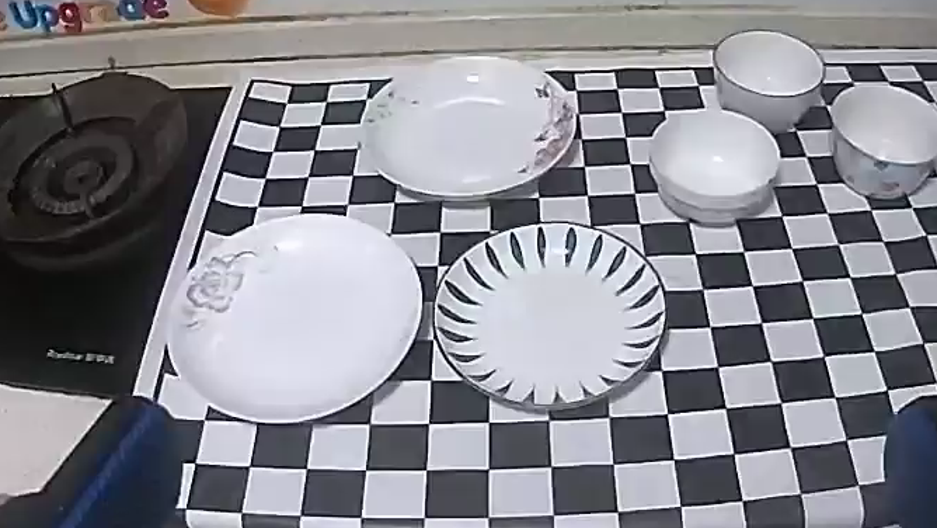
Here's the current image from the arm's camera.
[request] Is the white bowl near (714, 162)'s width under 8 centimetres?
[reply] no
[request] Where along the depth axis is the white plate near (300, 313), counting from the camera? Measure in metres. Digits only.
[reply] 0.676
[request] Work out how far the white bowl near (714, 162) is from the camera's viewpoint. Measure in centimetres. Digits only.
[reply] 74.0
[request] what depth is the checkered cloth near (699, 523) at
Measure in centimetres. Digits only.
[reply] 53.1
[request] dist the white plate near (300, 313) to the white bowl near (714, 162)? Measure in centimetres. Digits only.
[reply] 37.4
